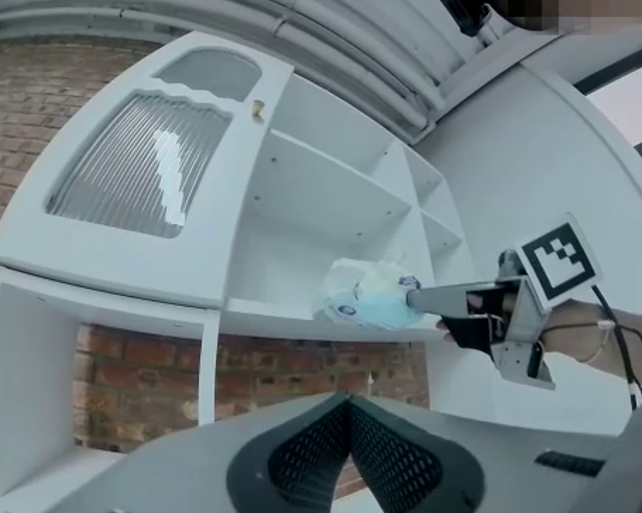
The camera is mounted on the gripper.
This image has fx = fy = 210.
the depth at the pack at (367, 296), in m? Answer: The camera is 0.226 m from the pack at (367, 296).
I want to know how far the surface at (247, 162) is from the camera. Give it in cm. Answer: Its depth is about 29.4 cm.
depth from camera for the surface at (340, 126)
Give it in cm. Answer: The camera is 64.8 cm from the surface at (340, 126).
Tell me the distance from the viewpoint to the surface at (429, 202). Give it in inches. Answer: Somewhere near 32.0 in.
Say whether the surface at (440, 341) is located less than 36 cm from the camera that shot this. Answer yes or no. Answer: No.
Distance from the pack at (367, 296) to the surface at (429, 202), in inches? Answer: Around 30.0 in, point to point.
